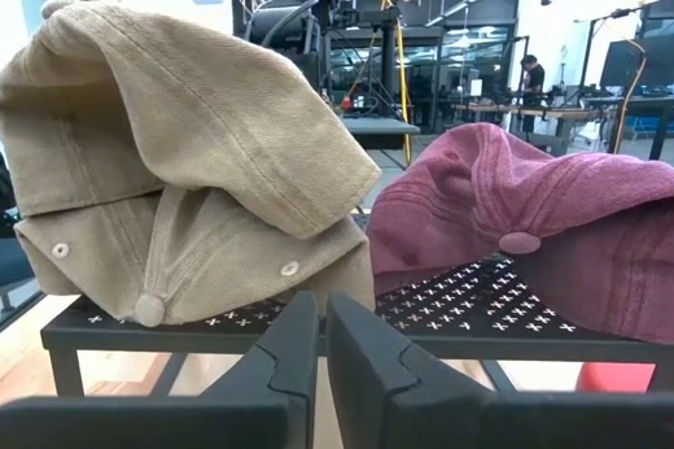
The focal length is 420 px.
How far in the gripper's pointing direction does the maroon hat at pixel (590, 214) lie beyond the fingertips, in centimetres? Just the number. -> 9.5
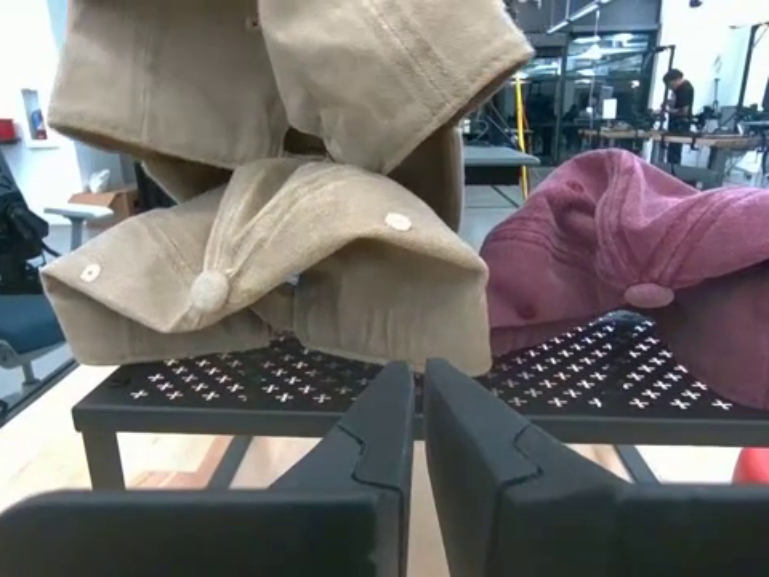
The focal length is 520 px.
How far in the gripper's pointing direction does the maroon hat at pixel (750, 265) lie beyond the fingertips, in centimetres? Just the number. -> 9.6
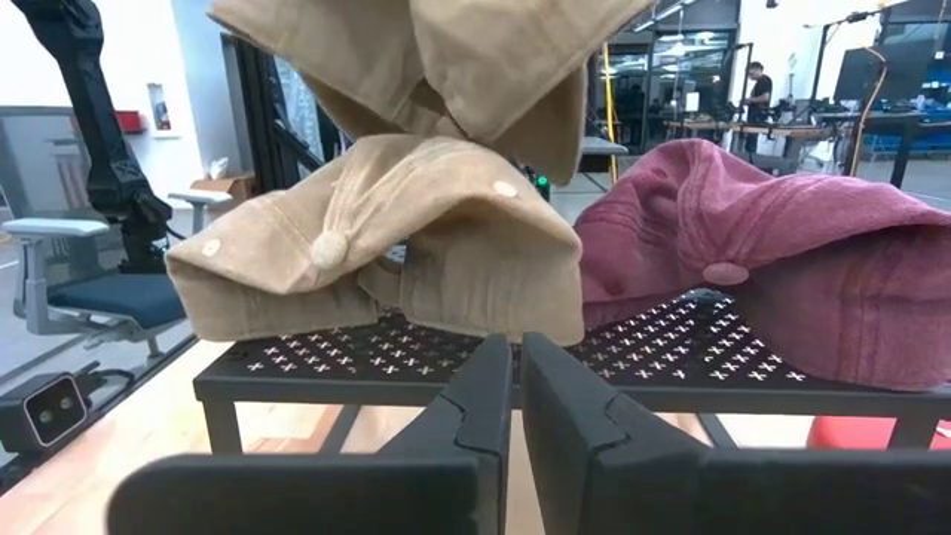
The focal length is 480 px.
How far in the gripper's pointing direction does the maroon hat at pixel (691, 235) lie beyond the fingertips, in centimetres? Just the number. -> 13.4
